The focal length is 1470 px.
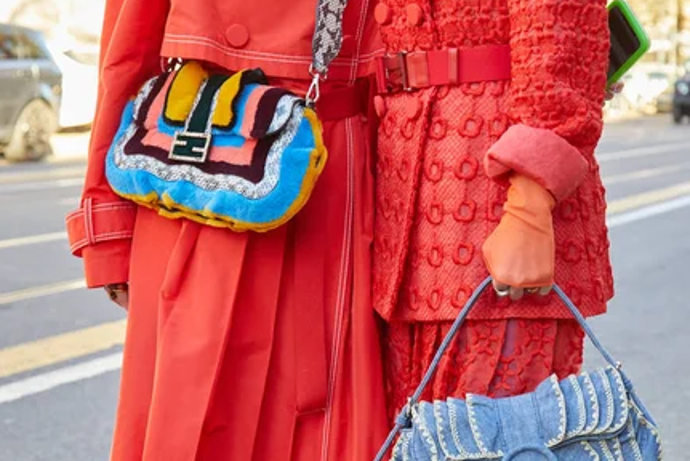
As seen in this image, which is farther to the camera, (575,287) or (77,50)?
(77,50)

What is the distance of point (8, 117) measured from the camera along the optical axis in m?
16.7

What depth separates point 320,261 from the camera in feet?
7.47

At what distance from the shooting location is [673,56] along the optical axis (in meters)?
52.5

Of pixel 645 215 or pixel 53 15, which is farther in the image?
pixel 53 15

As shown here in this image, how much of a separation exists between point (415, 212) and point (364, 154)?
6.7 inches

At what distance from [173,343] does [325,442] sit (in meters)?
0.28

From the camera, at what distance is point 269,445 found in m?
2.27

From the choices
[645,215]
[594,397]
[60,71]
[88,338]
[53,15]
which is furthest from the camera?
[53,15]

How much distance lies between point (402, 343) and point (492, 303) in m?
0.20

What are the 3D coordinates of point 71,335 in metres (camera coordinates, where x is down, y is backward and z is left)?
(0.47, -6.63, 1.23)

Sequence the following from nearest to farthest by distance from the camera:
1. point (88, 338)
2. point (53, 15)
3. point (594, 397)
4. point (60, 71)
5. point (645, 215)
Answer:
1. point (594, 397)
2. point (88, 338)
3. point (645, 215)
4. point (60, 71)
5. point (53, 15)

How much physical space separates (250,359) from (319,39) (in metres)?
0.50

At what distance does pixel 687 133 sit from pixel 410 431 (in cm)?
2771

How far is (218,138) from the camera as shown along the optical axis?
2233 millimetres

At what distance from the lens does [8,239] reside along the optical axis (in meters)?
9.83

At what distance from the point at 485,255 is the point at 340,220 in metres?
0.30

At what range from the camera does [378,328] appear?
7.53ft

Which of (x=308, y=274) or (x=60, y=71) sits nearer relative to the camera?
(x=308, y=274)

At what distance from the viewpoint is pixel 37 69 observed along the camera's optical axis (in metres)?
17.0

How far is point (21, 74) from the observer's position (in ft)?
54.9

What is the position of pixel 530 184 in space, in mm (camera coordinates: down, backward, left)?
(-63, -2041, -258)

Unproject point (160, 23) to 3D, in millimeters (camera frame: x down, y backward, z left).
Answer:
(-333, -2374, 296)
